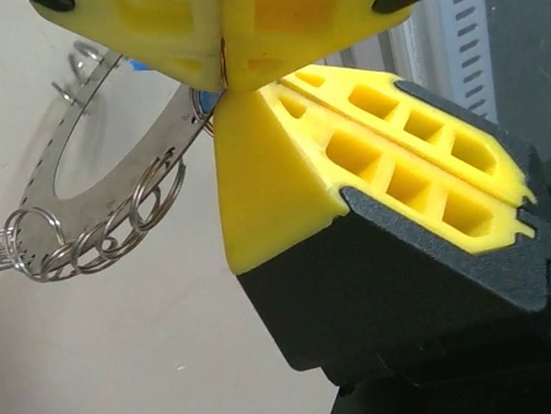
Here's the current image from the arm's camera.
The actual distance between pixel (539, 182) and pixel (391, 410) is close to 6.2 cm.
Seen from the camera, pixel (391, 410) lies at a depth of 11.3 cm.
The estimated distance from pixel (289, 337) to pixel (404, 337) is 2.8 cm.
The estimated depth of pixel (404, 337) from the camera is 9.6 cm.
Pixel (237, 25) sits 6.9 cm from the camera.
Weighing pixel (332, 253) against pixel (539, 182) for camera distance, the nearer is pixel (332, 253).
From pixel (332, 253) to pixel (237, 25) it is 4.3 cm.
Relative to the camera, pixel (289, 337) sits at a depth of 11.3 cm.
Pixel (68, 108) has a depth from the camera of 24.3 cm.
